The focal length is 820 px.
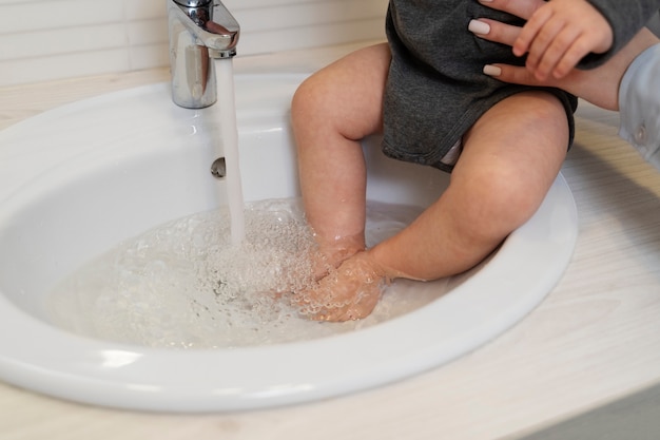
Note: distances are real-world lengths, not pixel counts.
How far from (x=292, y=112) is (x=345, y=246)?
16 cm

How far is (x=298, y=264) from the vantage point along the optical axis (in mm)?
905

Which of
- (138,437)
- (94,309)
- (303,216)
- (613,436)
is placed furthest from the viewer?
(303,216)

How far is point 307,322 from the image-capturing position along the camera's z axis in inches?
33.2

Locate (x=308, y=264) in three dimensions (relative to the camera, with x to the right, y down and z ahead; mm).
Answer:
(-24, 48, 900)

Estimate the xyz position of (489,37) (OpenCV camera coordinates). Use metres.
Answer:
(0.16, -0.18, 0.81)

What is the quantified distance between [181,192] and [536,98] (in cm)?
42

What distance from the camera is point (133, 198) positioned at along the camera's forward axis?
0.93 metres

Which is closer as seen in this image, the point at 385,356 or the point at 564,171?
the point at 385,356

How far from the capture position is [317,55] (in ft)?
3.68

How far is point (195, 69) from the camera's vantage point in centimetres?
95

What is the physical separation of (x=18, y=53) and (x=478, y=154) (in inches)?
23.5

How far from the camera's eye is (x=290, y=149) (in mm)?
993

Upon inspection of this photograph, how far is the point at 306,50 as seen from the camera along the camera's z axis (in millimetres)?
1137

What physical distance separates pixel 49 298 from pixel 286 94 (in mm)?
382

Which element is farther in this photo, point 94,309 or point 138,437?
point 94,309

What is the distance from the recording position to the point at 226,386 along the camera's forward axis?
1.84ft

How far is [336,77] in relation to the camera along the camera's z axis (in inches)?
35.4

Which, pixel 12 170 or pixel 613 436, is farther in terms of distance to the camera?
pixel 12 170

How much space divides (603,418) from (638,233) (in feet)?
0.75

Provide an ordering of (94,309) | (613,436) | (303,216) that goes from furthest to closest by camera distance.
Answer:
(303,216) → (94,309) → (613,436)

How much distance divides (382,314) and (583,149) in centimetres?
30

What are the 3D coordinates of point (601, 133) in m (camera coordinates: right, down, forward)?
(0.31, -0.10, 0.95)
